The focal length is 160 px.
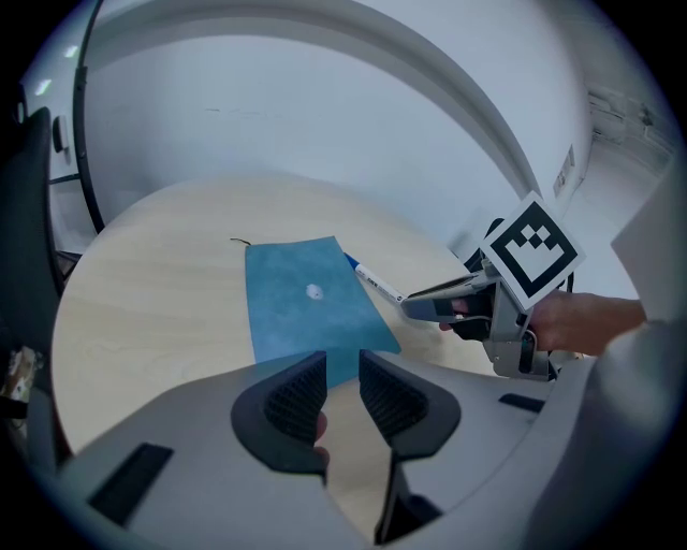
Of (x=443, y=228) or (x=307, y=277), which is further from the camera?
(x=443, y=228)

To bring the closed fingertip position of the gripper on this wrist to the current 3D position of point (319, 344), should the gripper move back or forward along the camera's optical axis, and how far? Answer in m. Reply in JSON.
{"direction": "forward", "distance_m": 0.049}

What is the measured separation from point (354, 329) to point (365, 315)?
1.06 inches

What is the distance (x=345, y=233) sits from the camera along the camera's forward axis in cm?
37.8

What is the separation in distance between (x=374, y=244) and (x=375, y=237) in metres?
0.040

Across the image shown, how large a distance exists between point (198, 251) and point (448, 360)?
41.9cm

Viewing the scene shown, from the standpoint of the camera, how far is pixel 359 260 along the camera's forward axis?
0.312m

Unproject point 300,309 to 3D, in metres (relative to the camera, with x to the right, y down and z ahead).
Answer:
(-0.051, 0.042, 0.181)

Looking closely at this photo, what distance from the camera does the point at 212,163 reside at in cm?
55.3

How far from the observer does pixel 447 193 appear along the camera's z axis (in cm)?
94.4

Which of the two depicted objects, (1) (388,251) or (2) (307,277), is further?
(1) (388,251)

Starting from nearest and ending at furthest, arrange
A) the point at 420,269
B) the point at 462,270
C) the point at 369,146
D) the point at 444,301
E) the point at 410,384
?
the point at 410,384 < the point at 444,301 < the point at 420,269 < the point at 462,270 < the point at 369,146

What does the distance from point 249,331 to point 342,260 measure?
171mm

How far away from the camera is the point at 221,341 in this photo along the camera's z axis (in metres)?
0.134

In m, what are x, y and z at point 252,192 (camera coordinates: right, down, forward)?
(-0.264, -0.233, 0.408)

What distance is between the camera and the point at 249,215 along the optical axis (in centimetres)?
31.4

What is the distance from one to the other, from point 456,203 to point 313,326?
134.2 centimetres

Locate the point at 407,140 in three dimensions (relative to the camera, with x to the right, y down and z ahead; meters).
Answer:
(0.328, -0.689, 0.671)

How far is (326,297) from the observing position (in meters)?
0.205

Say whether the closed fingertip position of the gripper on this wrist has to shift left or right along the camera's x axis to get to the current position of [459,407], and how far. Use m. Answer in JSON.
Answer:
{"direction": "right", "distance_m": 0.029}

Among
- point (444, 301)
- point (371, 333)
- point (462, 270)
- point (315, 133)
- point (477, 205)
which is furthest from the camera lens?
point (477, 205)

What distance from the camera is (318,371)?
0.097 metres

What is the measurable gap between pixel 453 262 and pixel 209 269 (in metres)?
0.661

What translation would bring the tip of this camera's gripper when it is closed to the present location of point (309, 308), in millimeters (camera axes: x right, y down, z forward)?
(-48, -11, 76)

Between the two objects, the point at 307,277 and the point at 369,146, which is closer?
the point at 307,277

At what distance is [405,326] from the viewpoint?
0.228 meters

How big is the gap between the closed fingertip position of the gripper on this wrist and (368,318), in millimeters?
96
